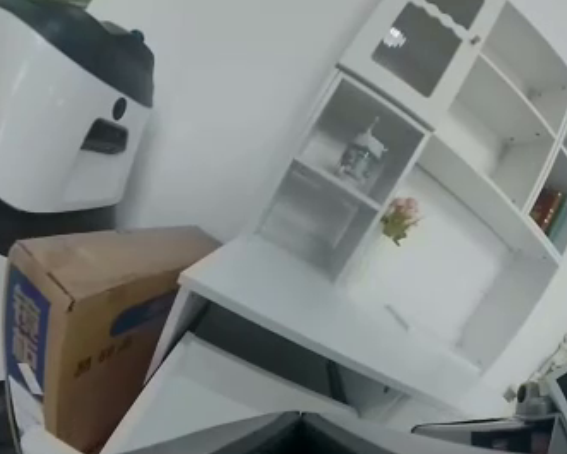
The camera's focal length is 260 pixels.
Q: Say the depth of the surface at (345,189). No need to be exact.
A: The camera is 66 centimetres from the surface at (345,189).
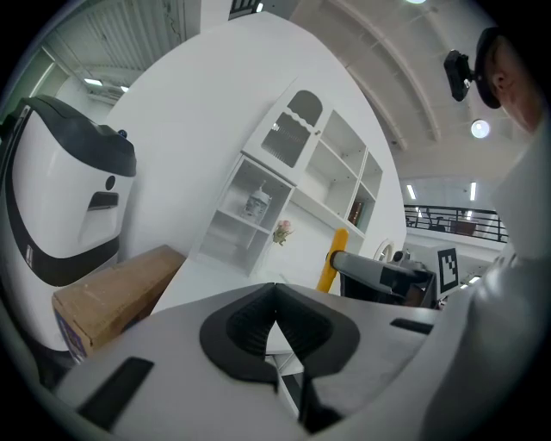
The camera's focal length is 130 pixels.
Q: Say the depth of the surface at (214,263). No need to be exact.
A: The camera is 57 centimetres from the surface at (214,263).
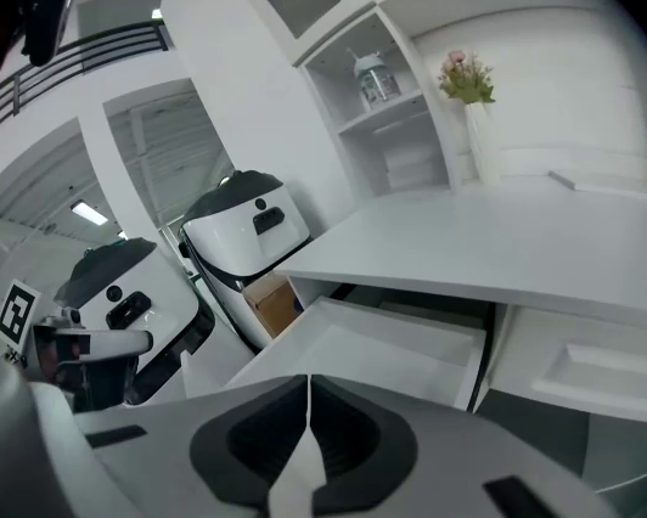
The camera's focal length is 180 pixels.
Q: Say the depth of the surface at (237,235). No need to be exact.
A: The camera is 70 centimetres from the surface at (237,235).
